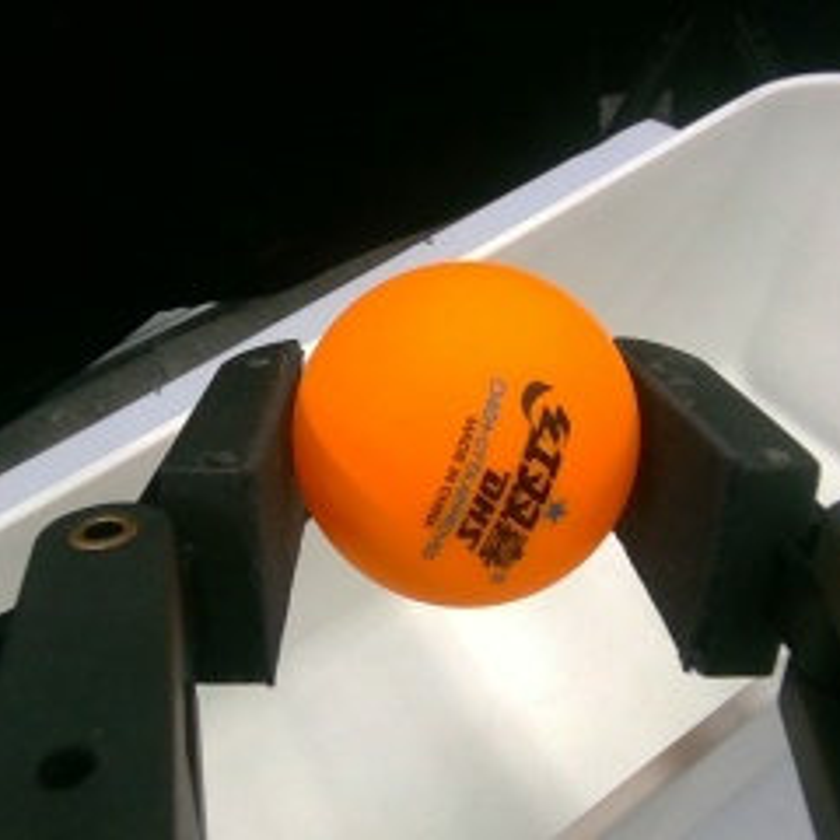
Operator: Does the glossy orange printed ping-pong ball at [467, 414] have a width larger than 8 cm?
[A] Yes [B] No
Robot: [B]
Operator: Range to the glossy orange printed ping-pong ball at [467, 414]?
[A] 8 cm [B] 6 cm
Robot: [A]
